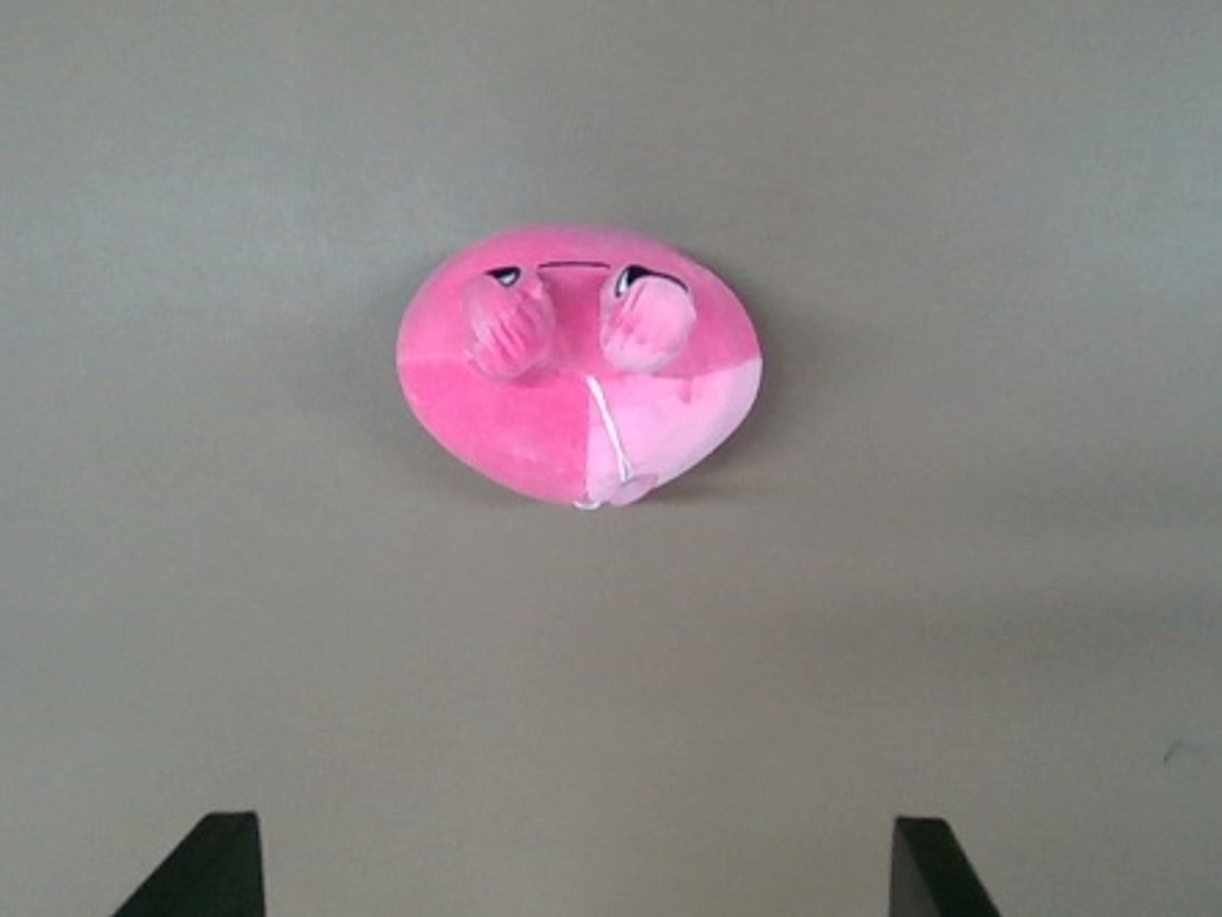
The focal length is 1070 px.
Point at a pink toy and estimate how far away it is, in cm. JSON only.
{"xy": [576, 362], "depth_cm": 50.1}
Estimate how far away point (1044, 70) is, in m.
0.610
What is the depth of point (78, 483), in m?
0.664
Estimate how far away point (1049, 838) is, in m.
0.674
